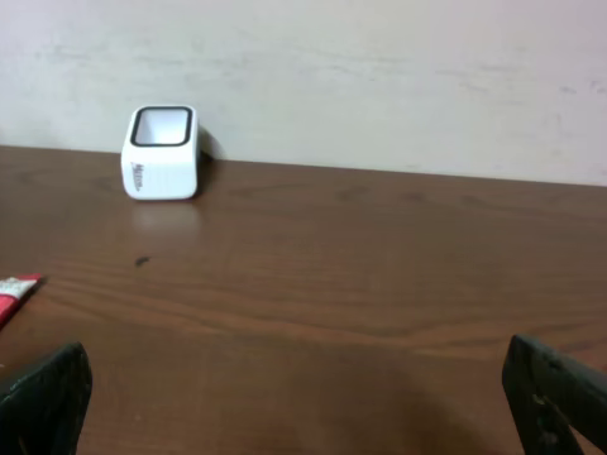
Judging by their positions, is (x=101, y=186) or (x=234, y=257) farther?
(x=101, y=186)

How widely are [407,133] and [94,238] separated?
418mm

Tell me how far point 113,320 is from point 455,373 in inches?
10.51

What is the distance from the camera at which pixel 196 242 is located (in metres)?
0.427

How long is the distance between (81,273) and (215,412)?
0.203m

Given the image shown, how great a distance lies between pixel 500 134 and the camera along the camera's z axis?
22.07 inches

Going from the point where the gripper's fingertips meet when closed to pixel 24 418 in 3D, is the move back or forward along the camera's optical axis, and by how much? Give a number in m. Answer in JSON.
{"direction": "back", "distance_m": 0.023}

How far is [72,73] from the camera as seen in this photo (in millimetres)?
573

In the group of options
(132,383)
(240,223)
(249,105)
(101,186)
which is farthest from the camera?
(249,105)

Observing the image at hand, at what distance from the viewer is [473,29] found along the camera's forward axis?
49.9cm

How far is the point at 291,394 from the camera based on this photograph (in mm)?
277

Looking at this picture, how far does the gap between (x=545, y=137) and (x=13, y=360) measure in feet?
2.091

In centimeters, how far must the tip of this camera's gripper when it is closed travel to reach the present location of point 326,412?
19.3

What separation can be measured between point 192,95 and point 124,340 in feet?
1.246

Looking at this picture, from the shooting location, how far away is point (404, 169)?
1.968 ft

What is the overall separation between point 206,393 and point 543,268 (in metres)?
0.341

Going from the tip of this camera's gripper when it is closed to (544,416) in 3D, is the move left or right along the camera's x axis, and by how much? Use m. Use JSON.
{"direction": "right", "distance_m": 0.052}

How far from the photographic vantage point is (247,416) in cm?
26.1

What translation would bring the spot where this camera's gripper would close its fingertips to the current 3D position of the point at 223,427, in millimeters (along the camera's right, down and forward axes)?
(-47, 91, 159)

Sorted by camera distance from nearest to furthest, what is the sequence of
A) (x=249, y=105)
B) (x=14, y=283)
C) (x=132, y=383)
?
(x=132, y=383) → (x=14, y=283) → (x=249, y=105)

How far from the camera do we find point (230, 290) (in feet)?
1.200

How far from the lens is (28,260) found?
387 millimetres

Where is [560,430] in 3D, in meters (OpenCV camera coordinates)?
(0.051, 0.041, 0.083)

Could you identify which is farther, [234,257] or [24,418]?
[234,257]

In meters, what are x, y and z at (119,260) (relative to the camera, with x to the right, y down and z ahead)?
(-0.179, 0.033, 0.393)

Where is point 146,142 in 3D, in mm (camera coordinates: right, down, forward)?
(-192, -104, 493)

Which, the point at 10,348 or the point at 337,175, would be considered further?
the point at 337,175
